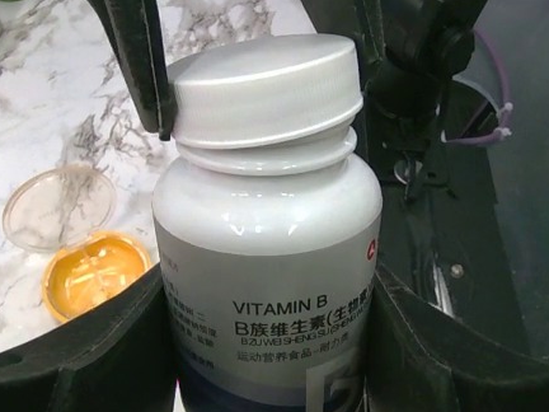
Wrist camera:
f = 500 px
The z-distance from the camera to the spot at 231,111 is 3.4 in.
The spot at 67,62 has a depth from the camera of 19.5 in.
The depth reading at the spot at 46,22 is 20.8 in.
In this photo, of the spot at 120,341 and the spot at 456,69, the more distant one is the spot at 456,69.
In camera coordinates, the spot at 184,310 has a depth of 4.1 in.
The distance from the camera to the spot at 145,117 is 3.6 in.
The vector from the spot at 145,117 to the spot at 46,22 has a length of 20.4 in.
